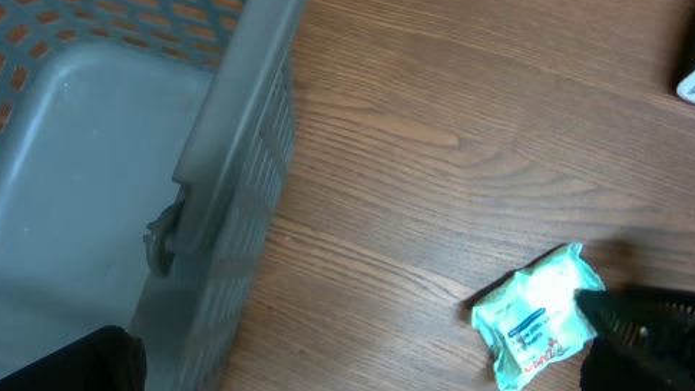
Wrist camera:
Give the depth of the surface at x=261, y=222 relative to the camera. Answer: 345 millimeters.
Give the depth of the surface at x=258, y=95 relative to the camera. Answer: 160 millimeters.
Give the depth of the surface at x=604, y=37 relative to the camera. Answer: 425 millimeters.
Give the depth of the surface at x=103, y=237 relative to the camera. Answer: 385 millimeters.
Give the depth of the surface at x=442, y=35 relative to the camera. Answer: 430 millimeters.
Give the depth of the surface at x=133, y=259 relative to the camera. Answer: 382 millimeters.
